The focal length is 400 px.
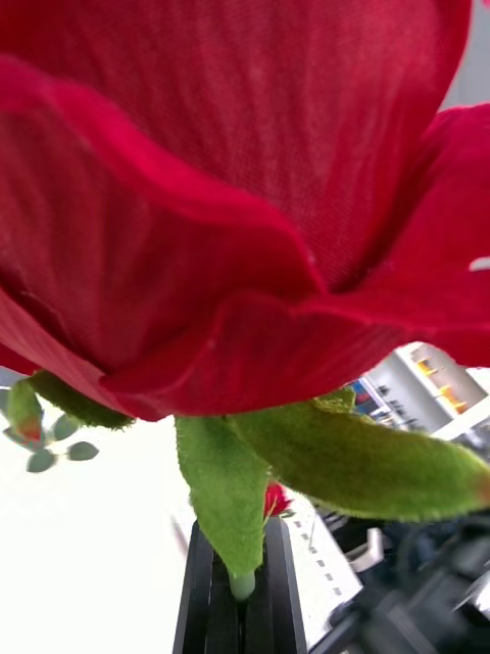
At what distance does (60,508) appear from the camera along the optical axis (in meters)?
0.46

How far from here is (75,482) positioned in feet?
1.65

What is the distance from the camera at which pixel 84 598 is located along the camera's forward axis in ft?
1.36

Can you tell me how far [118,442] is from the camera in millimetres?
619

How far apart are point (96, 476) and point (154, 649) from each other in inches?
8.25

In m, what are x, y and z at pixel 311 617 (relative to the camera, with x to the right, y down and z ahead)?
(0.122, 0.515, 0.702)

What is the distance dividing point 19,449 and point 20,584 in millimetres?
148

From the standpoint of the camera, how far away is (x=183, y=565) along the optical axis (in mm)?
557

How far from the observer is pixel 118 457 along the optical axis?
598mm

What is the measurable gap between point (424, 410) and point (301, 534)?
4250 mm

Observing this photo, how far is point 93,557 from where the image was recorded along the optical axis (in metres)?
0.45

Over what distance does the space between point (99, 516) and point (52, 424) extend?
0.13m

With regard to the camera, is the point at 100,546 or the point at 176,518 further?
the point at 176,518

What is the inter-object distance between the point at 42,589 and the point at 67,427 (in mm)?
202

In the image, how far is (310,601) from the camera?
71.1 cm

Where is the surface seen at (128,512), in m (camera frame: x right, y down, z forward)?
(-0.156, 0.252, 0.541)

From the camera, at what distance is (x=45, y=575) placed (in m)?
0.40

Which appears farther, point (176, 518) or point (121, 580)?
point (176, 518)

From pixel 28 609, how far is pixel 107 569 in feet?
0.34

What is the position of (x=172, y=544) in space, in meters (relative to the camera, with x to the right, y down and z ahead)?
(-0.101, 0.309, 0.567)
